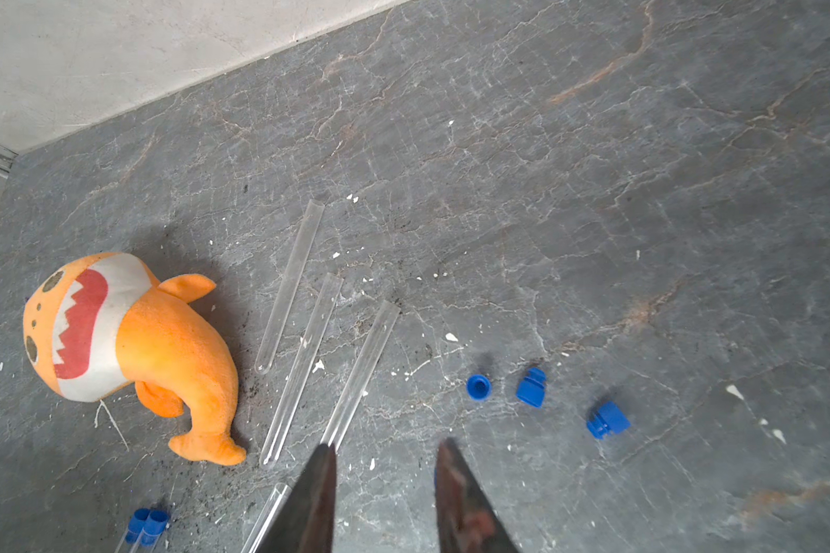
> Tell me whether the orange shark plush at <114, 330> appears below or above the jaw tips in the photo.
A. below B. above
B.
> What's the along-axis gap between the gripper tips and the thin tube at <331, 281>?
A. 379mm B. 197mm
B.
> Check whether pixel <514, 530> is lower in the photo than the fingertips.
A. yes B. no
A.
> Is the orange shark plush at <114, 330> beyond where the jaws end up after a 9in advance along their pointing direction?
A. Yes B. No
B.
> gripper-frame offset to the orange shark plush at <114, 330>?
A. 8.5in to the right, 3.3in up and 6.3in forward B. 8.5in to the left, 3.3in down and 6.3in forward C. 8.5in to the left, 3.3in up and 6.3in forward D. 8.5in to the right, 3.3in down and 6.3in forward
B.
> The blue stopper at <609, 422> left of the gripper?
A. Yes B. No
B.
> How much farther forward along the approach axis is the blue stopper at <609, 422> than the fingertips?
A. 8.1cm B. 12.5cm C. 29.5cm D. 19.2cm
A.
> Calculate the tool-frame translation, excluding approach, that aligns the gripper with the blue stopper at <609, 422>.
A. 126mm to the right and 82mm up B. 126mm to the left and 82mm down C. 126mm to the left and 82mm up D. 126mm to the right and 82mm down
D.
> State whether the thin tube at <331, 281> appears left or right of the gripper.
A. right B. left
B.
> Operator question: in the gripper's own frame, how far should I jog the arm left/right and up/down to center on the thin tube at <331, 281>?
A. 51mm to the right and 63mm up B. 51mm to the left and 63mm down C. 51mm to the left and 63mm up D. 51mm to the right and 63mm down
B.
